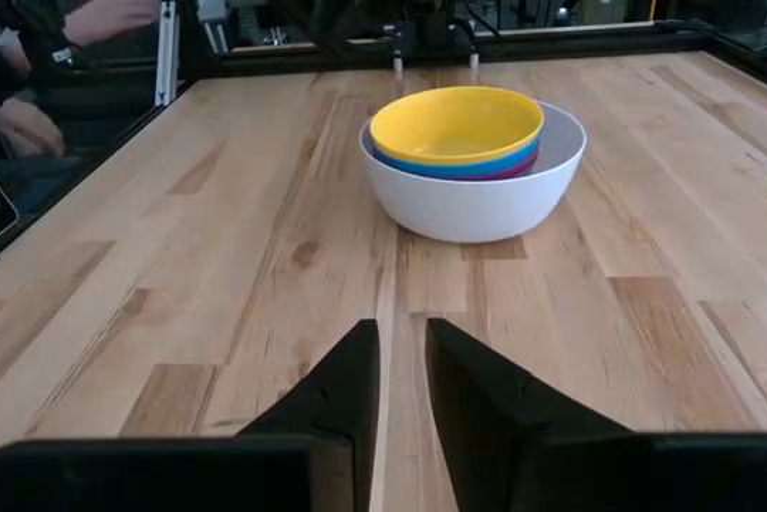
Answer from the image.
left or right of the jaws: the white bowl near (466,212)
Right
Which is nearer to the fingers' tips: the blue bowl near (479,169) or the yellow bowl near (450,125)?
The blue bowl
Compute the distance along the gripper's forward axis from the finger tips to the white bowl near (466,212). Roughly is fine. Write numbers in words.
One hundred ninety-eight millimetres
